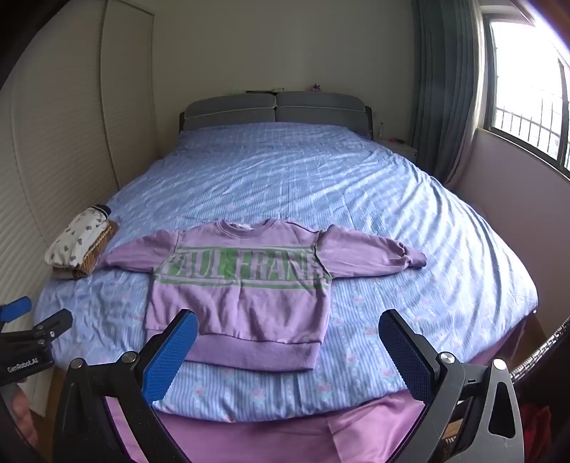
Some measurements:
What's the distance between the point at (147, 181) and the point at (292, 143), in cm? 92.8
If I'm looking through this camera, how far away is the point at (373, 419), in cm? 23.3
Who's farther from the camera here, the point at (335, 92) or the point at (292, 143)? point at (335, 92)
depth from camera for the point at (331, 178)
(in cm) 85.4
Estimate how far the point at (353, 188) lies from the point at (331, 178) in the physical scene. (in cm) 11.4
The point at (325, 85) vs the point at (353, 188): is the first one nearer the camera? No.
i need the depth for the point at (147, 181)
(in cm) 92.6
